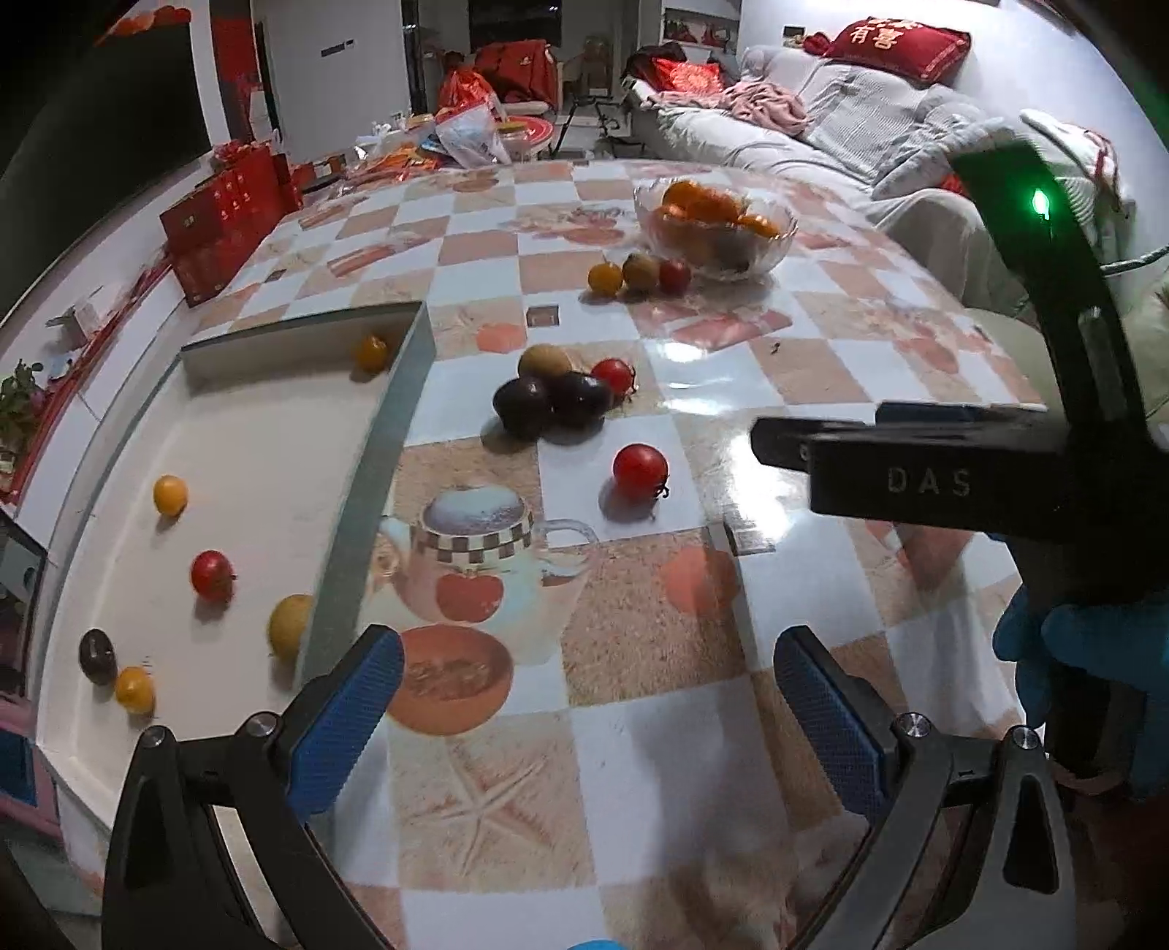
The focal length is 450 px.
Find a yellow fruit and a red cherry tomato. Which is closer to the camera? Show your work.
Yellow fruit: at (290, 614), depth: about 12.6 cm
Red cherry tomato: at (639, 466), depth: about 17.7 cm
Depths: 12.6 < 17.7
Closer to the camera: yellow fruit
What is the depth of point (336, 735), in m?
0.07
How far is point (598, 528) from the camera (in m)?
0.18
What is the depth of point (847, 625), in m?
0.16
